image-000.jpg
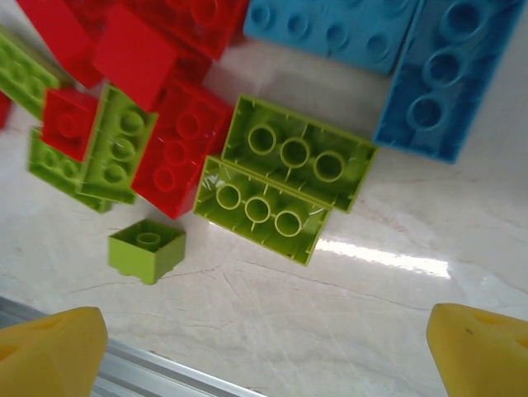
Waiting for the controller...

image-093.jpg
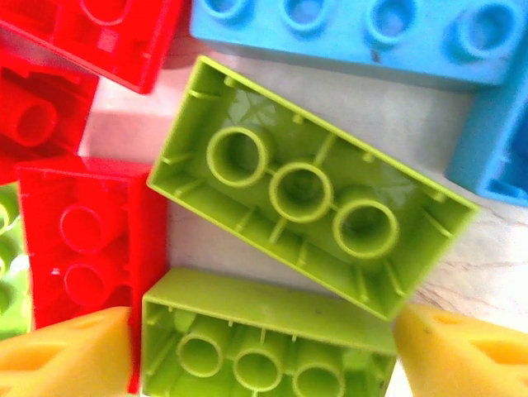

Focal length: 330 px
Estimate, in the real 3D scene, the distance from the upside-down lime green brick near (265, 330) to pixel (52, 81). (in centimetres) About 8.3 cm.
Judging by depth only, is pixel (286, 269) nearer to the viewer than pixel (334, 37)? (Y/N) N.
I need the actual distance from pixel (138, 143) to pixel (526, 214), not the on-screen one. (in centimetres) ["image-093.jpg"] About 10.8 cm.
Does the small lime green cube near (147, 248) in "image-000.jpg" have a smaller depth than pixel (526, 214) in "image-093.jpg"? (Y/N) N.
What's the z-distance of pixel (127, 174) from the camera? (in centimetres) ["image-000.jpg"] About 18.4 cm.
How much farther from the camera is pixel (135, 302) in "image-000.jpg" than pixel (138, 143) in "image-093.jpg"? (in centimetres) 13.4 cm.
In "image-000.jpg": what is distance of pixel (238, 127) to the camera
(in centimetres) About 15.0 cm.
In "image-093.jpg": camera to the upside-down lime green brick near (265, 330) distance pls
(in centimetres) About 8.2 cm.
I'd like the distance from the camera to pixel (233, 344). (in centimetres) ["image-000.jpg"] About 21.1 cm.
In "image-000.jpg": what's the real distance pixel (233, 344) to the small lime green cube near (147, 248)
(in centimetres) About 8.8 cm.
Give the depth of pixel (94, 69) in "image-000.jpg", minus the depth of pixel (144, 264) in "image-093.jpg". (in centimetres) 8.3 cm.
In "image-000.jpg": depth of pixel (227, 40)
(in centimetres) About 13.9 cm.
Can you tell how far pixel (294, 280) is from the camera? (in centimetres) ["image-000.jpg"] About 18.3 cm.
